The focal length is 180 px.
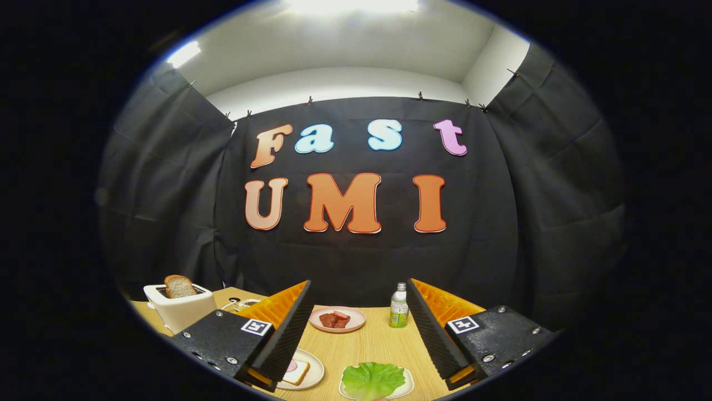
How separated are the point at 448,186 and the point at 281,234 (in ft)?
2.861

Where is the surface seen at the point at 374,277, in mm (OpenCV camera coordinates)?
(56, 354, 753)

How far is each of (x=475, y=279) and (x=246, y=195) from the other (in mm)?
1356

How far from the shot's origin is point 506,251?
68.0 cm

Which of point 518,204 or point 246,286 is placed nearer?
point 518,204

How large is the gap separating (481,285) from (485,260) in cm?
14.8

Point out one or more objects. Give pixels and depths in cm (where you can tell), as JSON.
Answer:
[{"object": "bottle", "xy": [399, 305], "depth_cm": 46.2}, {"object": "plain white ceiling", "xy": [345, 50]}, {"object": "toaster", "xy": [181, 309]}, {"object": "wooden table", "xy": [367, 340], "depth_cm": 39.1}]

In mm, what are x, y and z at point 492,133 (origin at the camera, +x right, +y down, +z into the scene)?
(821, -529, 833)

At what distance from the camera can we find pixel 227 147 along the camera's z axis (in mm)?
1040

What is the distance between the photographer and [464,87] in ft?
3.816

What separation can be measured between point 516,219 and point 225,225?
1680 millimetres

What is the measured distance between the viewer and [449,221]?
30.55 inches

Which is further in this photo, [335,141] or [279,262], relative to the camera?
[335,141]

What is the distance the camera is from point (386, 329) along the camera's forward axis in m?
0.453

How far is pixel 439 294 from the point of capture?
0.104 m

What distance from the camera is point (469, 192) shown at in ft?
2.629

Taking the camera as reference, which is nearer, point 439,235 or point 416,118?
point 439,235

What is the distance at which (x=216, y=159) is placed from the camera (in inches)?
37.77
